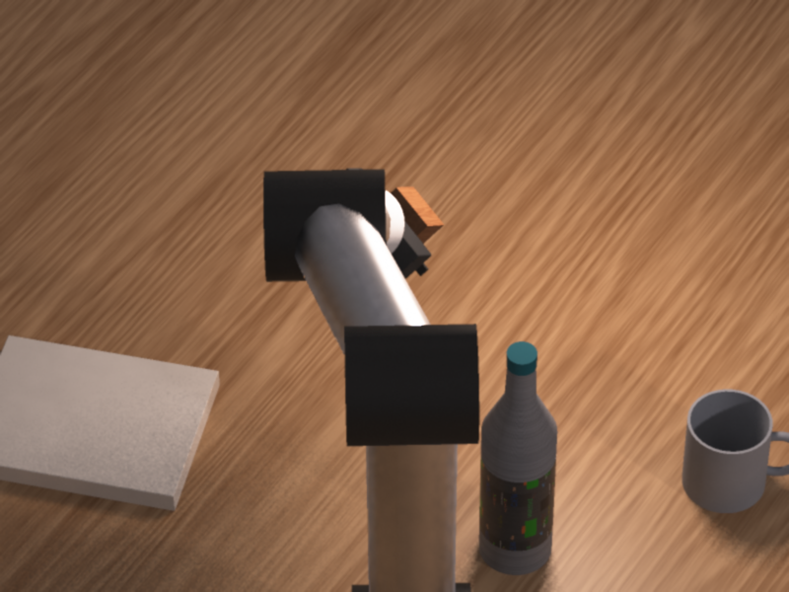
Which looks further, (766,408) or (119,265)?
(119,265)

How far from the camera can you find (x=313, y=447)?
3365 millimetres

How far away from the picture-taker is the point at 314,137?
3687 millimetres

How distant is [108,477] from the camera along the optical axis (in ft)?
10.849

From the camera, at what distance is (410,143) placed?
3.679 metres

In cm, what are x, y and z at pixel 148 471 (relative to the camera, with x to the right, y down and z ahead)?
(-25.9, 18.4, 331.2)

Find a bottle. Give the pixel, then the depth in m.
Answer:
(518, 472), 3.124 m

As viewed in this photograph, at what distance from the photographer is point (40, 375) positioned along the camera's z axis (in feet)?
11.169

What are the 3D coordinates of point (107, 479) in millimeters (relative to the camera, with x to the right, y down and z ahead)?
(-301, 192, 3305)

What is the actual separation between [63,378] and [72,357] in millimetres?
31

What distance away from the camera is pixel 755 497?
10.830 feet

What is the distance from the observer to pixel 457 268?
3.542 metres

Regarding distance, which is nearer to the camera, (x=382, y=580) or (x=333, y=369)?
(x=382, y=580)

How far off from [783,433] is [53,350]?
0.796 m

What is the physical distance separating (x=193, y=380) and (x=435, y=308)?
0.958ft

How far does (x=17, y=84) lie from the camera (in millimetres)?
3752

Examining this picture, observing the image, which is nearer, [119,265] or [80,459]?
[80,459]

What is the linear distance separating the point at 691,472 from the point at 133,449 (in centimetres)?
58.8
